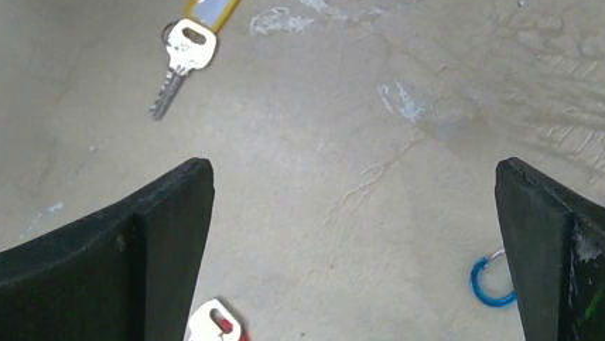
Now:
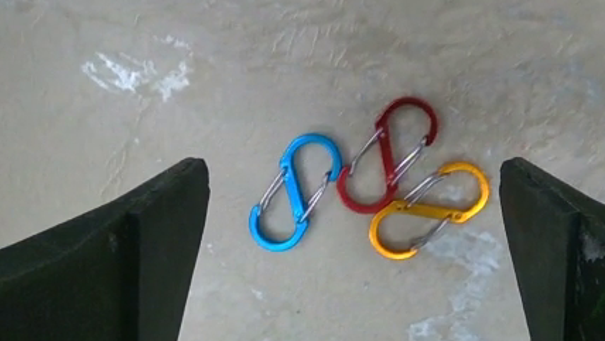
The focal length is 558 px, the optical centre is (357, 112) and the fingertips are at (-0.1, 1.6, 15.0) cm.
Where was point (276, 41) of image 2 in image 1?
[552, 129]
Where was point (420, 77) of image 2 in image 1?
out of view
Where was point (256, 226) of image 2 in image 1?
[473, 276]
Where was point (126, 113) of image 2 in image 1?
[398, 138]
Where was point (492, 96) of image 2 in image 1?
out of view
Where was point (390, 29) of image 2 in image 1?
out of view
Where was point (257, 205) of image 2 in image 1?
[484, 258]
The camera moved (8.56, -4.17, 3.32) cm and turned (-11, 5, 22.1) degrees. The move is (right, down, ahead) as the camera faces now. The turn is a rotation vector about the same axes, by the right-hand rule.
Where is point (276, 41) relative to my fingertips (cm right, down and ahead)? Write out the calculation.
Same point in image 1: (552, 129)
Lens distortion: small
With the camera's turn undone = (552, 129) rotated by (11, -5, -22.1) degrees = (476, -41)
Parallax in x = 476 − 276 = 200 px
Pixels from centre = 476 − 357 = 119 px
Depth = (focal length × move right − pixels from centre × move ahead) ÷ parallax = (558 × 8.56 − 119 × 3.32) ÷ 200 = (4776.48 − 395.08) ÷ 200 = 4381.4 ÷ 200 = 21.9 cm
Right of the camera = (x − centre x) × depth ÷ focal length = (276 − 357) × 21.9 ÷ 558 = -3.2 cm
Down from the camera = (y − centre y) × depth ÷ focal length = (41 − 112) × 21.9 ÷ 558 = -2.8 cm
Offset = (right, down, depth) − fingertips = (-3.2, -2.8, 21.9) − (-0.1, 1.6, 15.0) = (-3.1, -4.4, 6.9) cm
Would the fingertips close on that exact spot? no
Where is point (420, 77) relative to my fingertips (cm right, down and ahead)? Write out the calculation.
Same point in image 1: out of view, so can't triangulate
Depth by eye ≈ 21.4 cm
Right of the camera = (x − centre x) × depth ÷ focal length = (420 − 357) × 21.4 ÷ 558 = 2.4 cm
Down from the camera = (y − centre y) × depth ÷ focal length = (77 − 112) × 21.4 ÷ 558 = -1.3 cm
Offset = (right, down, depth) − fingertips = (2.4, -1.3, 21.4) − (-0.1, 1.6, 15.0) = (2.5, -2.9, 6.4) cm
Would the fingertips close on that exact spot? no
